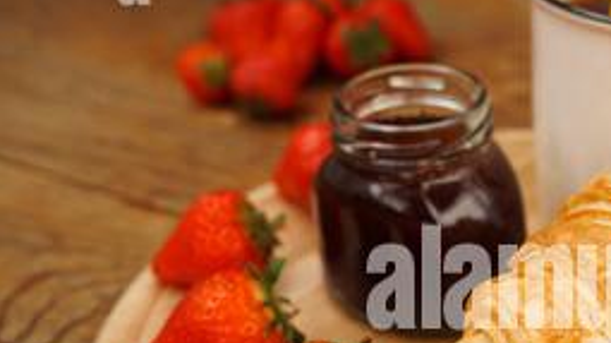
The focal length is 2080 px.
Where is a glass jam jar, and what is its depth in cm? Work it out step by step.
Location: (413, 195)
Edge pixels: (408, 329), (420, 65)
Size in pixels = √((420 − 408)² + (329 − 65)²) = 264 px
True size ≈ 6.7 cm
Depth = focal length × true size / size in pixels = 2080 × 6.7 / 264 = 52.8 cm
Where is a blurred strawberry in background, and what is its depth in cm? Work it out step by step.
Location: (303, 164)
Edge pixels: (288, 200), (317, 123)
Size in pixels = √((317 − 288)² + (200 − 123)²) = 82 px
True size ≈ 2.3 cm
Depth = focal length × true size / size in pixels = 2080 × 2.3 / 82 = 58.3 cm
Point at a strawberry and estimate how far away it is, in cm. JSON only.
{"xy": [219, 337], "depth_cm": 49.7}
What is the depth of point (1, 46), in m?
0.703
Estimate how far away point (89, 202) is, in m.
0.613
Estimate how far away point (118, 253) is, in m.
0.588
